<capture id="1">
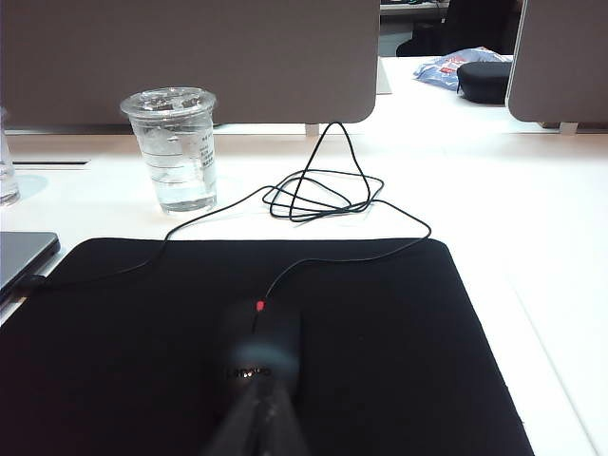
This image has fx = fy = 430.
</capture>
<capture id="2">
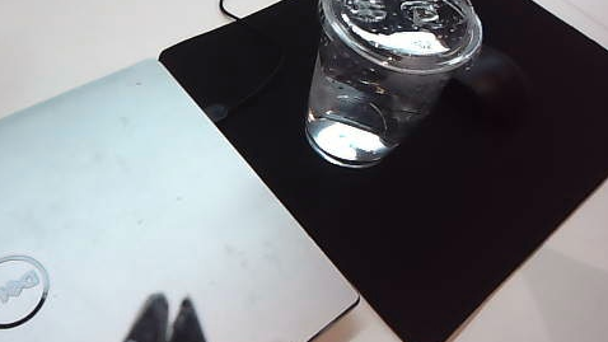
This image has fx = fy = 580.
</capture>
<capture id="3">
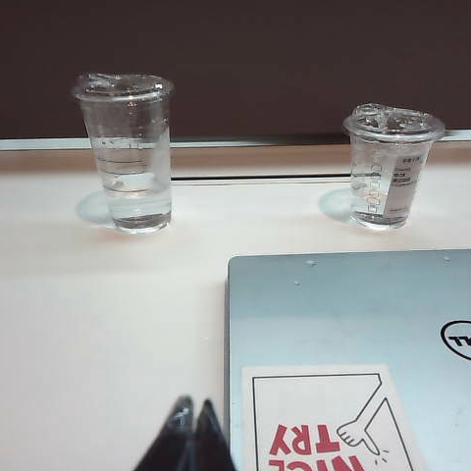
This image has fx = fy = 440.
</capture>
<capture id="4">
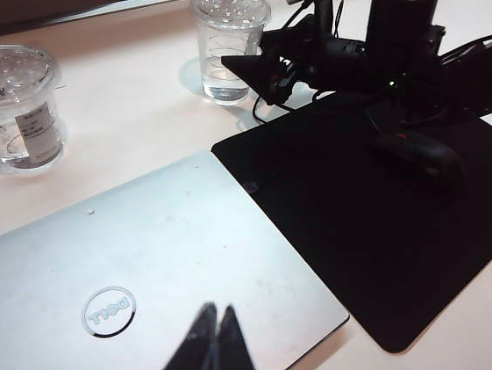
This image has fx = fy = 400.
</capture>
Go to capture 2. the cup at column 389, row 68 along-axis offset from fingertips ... 226 mm
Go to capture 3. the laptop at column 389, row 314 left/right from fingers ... Right: 115 mm
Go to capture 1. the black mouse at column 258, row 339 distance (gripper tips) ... 177 mm
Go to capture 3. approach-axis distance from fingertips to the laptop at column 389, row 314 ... 192 mm
